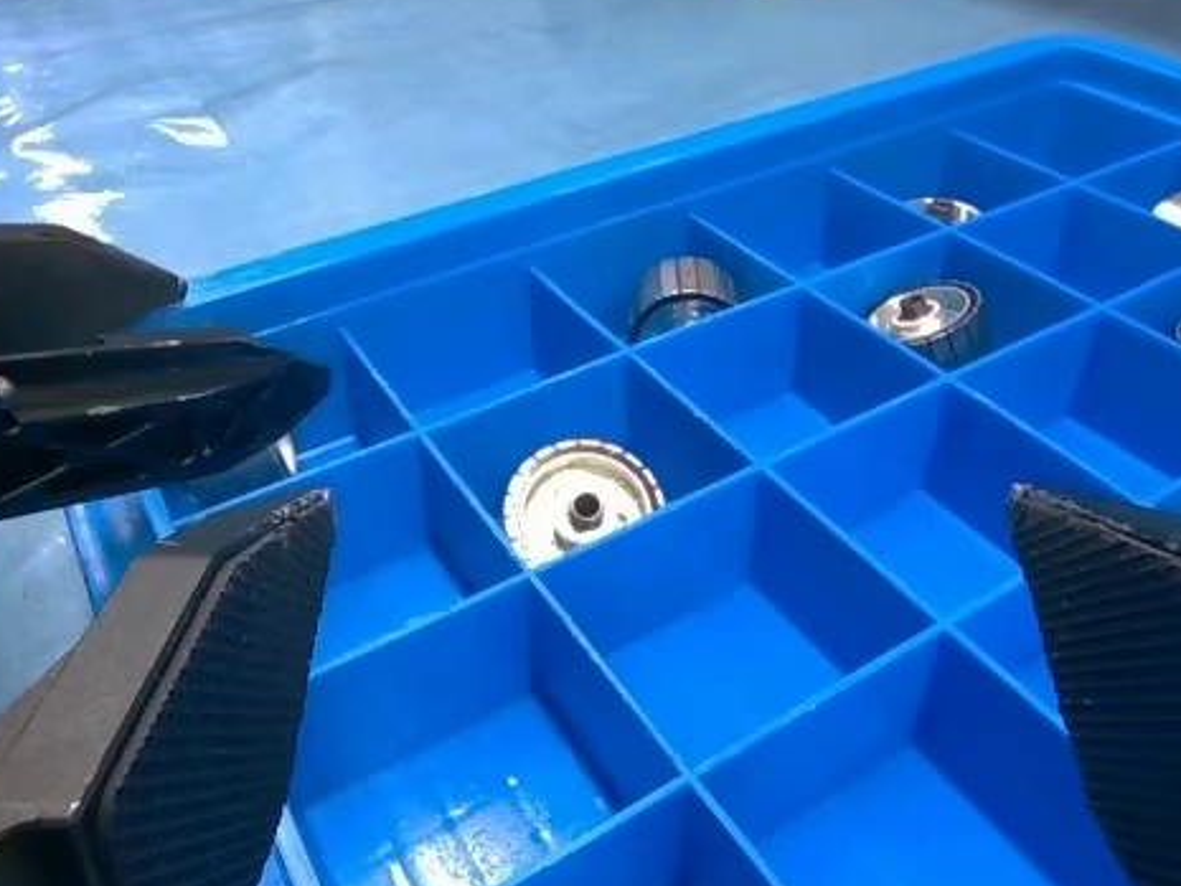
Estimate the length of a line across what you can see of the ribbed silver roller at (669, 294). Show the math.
Actual span ≈ 2.8 cm
Opposite edges: (635, 307), (728, 272)
Span in pixels = √((728 − 635)² + (307 − 272)²) = 99 px
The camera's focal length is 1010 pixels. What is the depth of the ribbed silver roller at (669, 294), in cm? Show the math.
Distance = focal length × actual span ÷ span in pixels = 1010 × 2.8 ÷ 99 = 28.6 cm
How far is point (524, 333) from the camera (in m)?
0.290
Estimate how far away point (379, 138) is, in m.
0.507
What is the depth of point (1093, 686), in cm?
8.9
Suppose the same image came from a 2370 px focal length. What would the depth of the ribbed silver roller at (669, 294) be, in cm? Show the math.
Distance = focal length × actual span ÷ span in pixels = 2370 × 2.8 ÷ 99 = 67.0 cm
